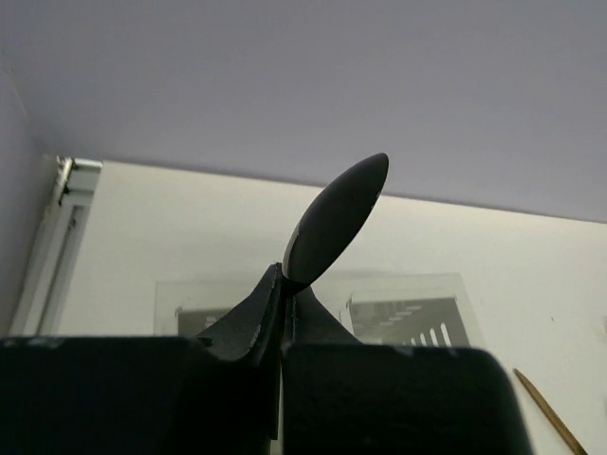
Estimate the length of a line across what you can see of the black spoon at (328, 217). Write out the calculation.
True size ≈ 1.6 cm
Opposite edges: (311, 204), (354, 237)
Size in pixels = √((354 − 311)² + (237 − 204)²) = 54 px
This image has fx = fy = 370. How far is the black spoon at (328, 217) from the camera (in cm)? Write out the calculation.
Distance = focal length × true size / size in pixels = 370 × 1.6 / 54 = 11.0 cm
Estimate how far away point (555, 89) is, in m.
0.326
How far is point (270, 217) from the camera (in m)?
0.382
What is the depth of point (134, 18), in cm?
25.7
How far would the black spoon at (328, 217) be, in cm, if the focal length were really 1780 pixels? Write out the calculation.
Distance = focal length × true size / size in pixels = 1780 × 1.6 / 54 = 52.7 cm
